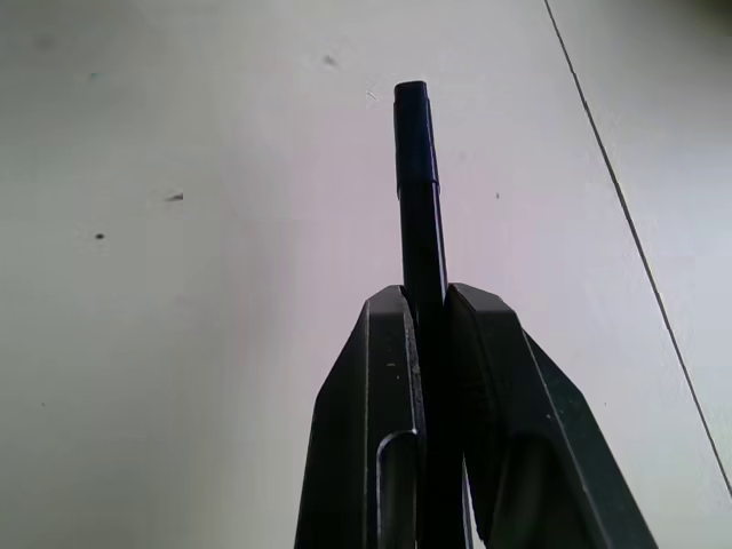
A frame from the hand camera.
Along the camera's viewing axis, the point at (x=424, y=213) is 95 mm out.
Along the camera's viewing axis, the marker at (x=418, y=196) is 97 mm out.
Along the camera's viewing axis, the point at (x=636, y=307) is 183 mm out.
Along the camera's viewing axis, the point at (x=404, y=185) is 98 mm out.
